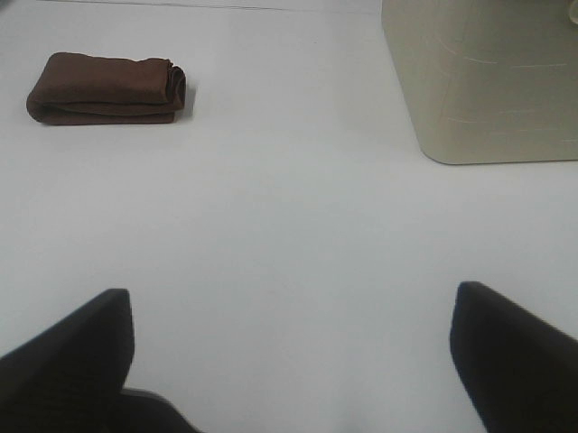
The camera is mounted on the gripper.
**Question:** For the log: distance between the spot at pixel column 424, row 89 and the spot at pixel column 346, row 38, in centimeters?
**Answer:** Roughly 21.5 centimeters in a straight line.

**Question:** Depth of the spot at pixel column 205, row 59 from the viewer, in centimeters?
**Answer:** 59.9 centimeters, roughly.

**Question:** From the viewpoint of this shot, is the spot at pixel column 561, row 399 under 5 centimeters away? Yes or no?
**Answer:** no

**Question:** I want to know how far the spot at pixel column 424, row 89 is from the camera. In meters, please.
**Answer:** About 0.456 meters.

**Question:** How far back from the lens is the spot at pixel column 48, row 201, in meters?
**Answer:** It's about 0.448 meters away.

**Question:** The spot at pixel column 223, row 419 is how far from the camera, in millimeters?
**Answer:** 322 millimeters or so.

